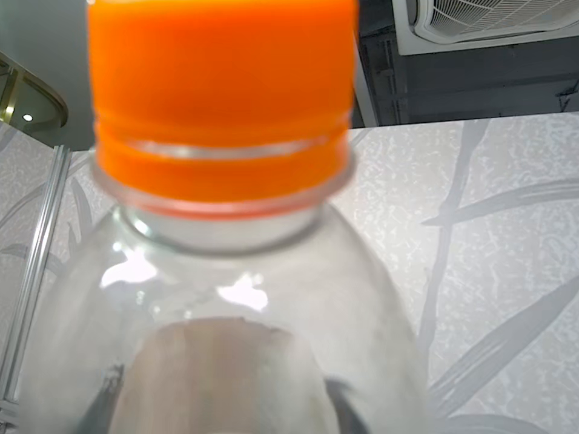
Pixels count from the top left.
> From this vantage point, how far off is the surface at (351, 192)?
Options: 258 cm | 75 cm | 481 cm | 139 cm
75 cm
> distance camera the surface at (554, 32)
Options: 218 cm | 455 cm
218 cm
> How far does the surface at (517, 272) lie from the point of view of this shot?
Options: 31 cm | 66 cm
66 cm
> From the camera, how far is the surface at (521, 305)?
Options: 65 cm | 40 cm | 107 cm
65 cm
